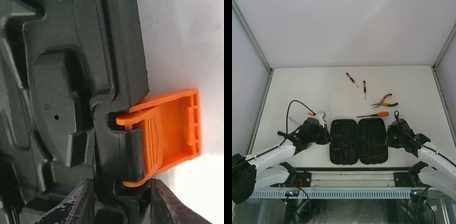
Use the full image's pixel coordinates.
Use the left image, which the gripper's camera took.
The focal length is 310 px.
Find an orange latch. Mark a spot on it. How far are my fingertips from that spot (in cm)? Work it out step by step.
Where the fingertips would meet: at (121, 183), depth ≈ 14.9 cm
Orange latch: at (170, 129), depth ≈ 15.1 cm
Ahead = object depth - fingertip depth = 15.1 - 14.9 = 0.2 cm
Right of the fingertips ≈ 2.4 cm
Down from the fingertips ≈ -2.6 cm
Distance = sqrt(ahead^2 + right^2 + down^2) = sqrt(0.2^2 + 2.4^2 + (-2.6)^2) = 3.5 cm
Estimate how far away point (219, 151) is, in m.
0.165
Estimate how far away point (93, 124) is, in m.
0.137
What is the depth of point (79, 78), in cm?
12.8
